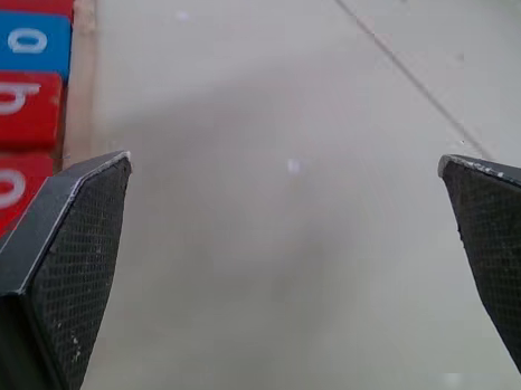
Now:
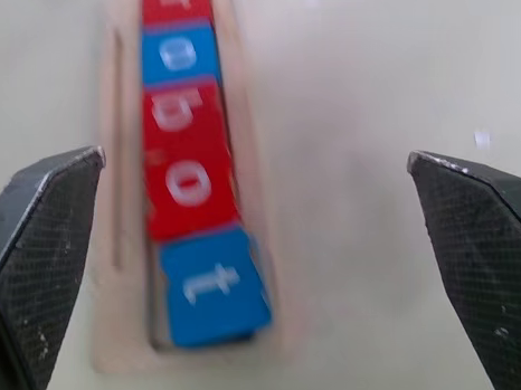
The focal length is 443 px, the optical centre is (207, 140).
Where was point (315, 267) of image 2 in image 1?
hidden
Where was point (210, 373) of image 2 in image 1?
out of view
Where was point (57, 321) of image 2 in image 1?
on the gripper
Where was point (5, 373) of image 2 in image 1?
on the gripper
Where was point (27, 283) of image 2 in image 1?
on the gripper
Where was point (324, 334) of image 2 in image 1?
hidden
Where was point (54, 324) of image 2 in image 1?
on the gripper
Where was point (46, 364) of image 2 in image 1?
on the gripper
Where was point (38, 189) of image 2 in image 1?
on the gripper
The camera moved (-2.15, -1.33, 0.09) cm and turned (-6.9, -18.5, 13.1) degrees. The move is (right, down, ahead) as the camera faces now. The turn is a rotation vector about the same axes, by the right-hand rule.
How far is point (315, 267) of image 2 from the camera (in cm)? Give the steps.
Match in image 1: hidden, so can't triangulate
Estimated depth: about 12.7 cm
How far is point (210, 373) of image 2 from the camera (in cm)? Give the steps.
Match in image 1: out of view, so can't triangulate
Estimated depth: about 11.8 cm
